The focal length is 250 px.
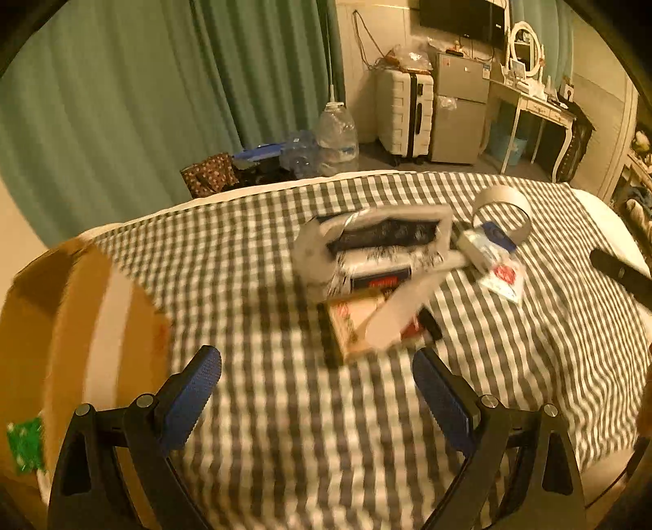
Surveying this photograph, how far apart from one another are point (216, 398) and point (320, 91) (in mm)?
1861

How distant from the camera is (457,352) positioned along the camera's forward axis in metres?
0.20

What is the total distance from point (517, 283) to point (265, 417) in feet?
0.99

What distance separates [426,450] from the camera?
0.16 m

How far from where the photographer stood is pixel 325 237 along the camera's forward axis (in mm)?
158

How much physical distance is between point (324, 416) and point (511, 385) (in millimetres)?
182

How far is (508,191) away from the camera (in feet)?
0.68

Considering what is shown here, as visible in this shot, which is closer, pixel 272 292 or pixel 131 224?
pixel 272 292

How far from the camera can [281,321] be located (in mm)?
241

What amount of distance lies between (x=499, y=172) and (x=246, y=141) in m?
1.91

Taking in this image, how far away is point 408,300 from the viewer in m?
0.20

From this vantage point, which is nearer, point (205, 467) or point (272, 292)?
point (205, 467)

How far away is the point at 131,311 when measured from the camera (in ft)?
0.57

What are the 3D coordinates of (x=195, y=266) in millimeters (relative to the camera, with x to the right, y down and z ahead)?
(-156, -14, 291)

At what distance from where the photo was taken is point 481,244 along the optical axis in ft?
0.75

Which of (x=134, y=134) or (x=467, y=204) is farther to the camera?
(x=134, y=134)

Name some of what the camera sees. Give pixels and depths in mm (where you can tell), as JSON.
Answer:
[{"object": "tape roll", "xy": [503, 204]}, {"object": "red-printed sachet", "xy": [503, 279], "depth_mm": 231}, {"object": "grey-white pouch", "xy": [379, 240], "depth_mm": 177}, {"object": "suitcase", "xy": [404, 110], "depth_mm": 1146}, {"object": "blue-white pack", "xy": [487, 244], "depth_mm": 229}, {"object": "cardboard box", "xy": [61, 334]}]

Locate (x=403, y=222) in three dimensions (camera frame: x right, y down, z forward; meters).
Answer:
(0.063, -0.040, 0.174)
